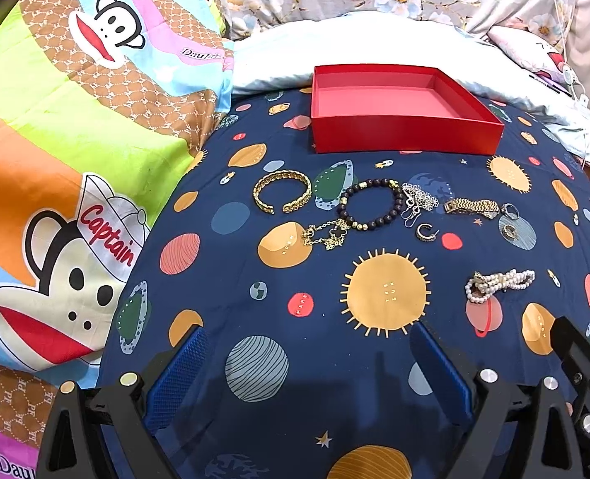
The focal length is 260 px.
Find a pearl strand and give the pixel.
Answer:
[499, 284]

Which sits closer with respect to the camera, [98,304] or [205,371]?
[205,371]

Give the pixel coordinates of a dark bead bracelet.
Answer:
(371,205)

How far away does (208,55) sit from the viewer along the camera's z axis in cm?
47.5

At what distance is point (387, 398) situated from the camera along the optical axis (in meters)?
0.132

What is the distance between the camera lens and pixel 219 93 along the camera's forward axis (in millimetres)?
397

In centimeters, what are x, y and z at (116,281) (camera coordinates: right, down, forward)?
(-19.9, 4.4, 23.0)

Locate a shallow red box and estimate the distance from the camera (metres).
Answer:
[402,137], 0.255 metres

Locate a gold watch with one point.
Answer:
(470, 207)

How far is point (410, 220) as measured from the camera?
8.36 inches

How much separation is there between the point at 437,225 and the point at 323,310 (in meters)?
0.129

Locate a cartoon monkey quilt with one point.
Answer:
(79,168)

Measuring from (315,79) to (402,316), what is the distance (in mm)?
389

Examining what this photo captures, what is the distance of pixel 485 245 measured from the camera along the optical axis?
7.16 inches

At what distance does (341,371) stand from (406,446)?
0.071 metres

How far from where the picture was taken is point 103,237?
22.0 centimetres

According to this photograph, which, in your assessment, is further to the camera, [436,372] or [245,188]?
[245,188]

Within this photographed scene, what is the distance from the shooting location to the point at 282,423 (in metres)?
0.133

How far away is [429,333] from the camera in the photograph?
0.296 ft

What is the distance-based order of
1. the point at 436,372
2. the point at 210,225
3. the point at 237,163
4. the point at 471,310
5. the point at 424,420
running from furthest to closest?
1. the point at 237,163
2. the point at 210,225
3. the point at 471,310
4. the point at 424,420
5. the point at 436,372

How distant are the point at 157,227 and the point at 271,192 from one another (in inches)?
5.55

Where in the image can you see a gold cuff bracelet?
(283, 191)

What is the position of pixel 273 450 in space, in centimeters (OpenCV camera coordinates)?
(-1.6, 13.4, 12.2)
